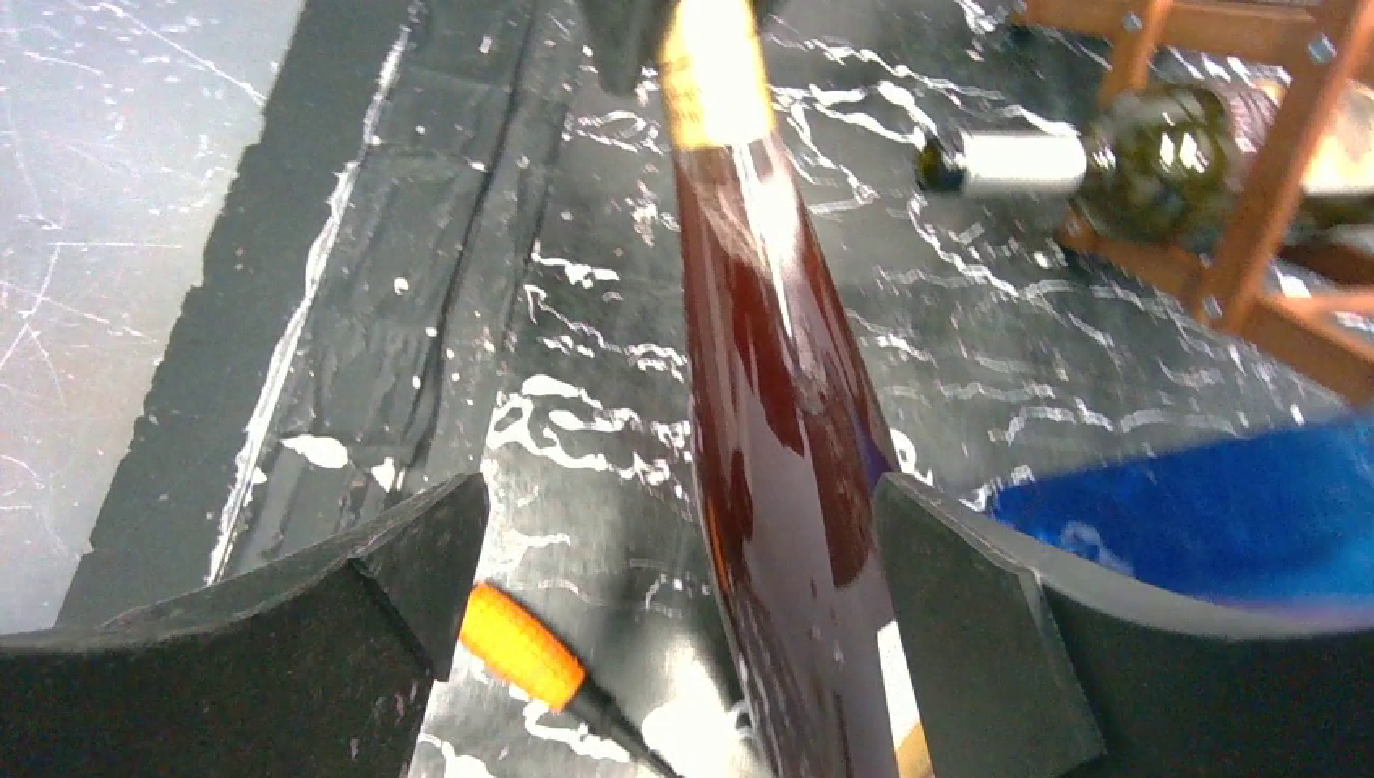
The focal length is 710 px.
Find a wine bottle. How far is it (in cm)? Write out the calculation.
Pixel: (794, 441)
Endpoints: (692, 398), (868, 381)
Span in the image = sqrt((868 - 692)^2 + (398 - 381)^2) = 177 px
Actual span: about 5.1 cm
Depth = focal length * actual span / span in the image = 710 * 5.1 / 177 = 20.5 cm
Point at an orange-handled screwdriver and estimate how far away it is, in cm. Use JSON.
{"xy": [503, 632], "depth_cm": 29.9}
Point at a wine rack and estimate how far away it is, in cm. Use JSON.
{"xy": [1309, 36], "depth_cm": 26.9}
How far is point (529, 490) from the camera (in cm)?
33.9
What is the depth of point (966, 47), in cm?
43.8
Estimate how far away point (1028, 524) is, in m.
0.325
